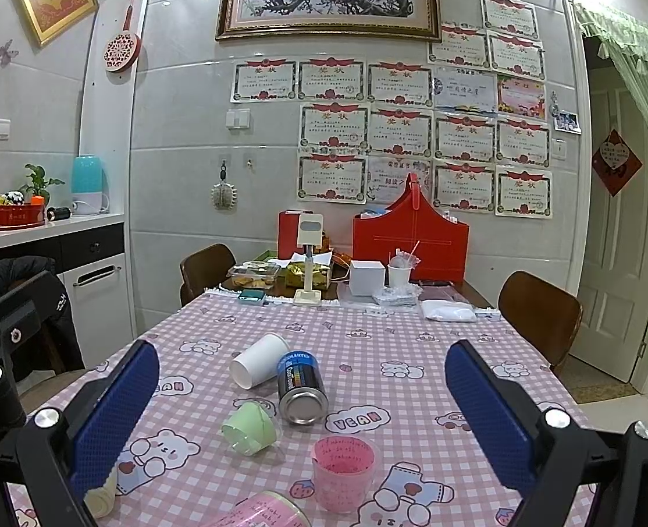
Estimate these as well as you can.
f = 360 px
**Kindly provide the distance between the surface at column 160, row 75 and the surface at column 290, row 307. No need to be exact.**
Roughly 1291 millimetres.

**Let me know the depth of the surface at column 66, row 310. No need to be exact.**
952 millimetres from the camera.

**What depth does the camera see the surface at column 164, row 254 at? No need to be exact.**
Looks like 1570 millimetres.

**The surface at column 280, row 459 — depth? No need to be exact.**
389 millimetres.

